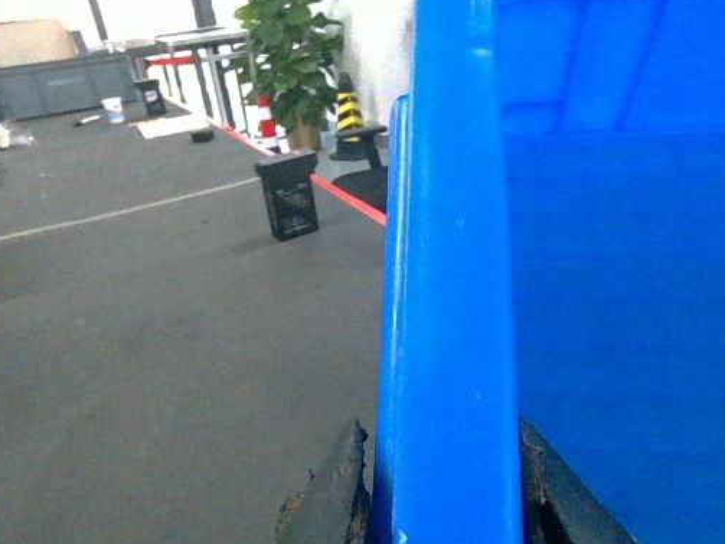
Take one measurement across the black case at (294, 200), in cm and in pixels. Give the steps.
True size ≈ 13.6 cm
Endpoints: (283, 154), (303, 234)
Size in the image = √((303 - 283)² + (234 - 154)²) = 82 px
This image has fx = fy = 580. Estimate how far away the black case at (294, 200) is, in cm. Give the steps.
Depth = focal length · true size / size in the image = 580 · 13.6 / 82 = 96.2 cm
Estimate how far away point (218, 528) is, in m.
0.453
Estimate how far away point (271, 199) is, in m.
0.956
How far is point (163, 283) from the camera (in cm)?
88.4
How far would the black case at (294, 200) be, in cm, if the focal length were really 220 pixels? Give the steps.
Depth = focal length · true size / size in the image = 220 · 13.6 / 82 = 36.5 cm
